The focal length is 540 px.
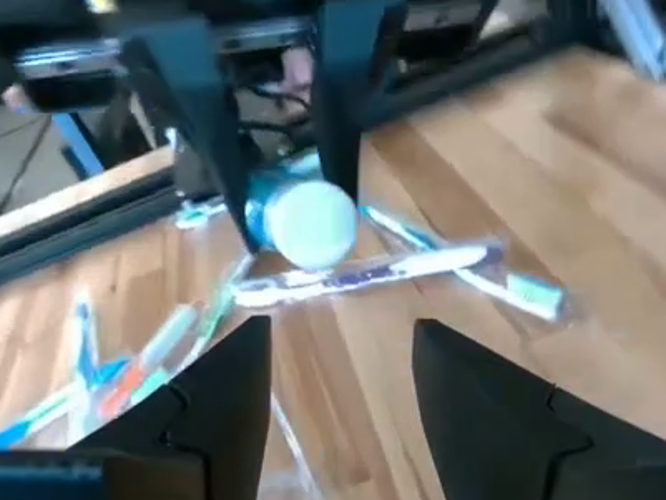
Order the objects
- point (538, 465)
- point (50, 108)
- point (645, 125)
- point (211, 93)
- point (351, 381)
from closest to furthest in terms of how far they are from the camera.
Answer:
point (538, 465)
point (211, 93)
point (50, 108)
point (351, 381)
point (645, 125)

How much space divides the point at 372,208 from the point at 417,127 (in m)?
0.134

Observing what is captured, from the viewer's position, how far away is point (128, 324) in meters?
0.424

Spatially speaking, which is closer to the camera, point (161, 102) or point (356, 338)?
point (161, 102)

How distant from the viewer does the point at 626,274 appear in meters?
0.317

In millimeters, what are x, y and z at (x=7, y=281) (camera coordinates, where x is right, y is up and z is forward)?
(-345, -33, 543)

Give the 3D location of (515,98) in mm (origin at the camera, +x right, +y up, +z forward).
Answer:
(167, 139, 510)

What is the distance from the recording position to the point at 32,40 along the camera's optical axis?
0.172 metres

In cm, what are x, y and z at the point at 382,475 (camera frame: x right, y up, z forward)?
(2.4, -11.2, 26.6)

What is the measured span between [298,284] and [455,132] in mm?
220

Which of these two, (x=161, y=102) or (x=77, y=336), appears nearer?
(x=161, y=102)

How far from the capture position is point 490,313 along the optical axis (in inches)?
12.83

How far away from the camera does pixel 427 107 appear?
1.797ft

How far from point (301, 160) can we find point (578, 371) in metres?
0.323

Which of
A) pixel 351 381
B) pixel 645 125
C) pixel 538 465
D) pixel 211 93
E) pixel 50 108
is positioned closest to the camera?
pixel 538 465

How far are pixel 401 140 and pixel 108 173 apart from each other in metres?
0.399

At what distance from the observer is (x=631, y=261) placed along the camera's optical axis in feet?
1.061

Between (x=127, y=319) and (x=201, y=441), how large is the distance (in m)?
0.403

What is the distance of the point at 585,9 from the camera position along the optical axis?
0.524 meters

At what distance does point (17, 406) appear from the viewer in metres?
0.386

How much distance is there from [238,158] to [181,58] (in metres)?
0.035

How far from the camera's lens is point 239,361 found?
83mm
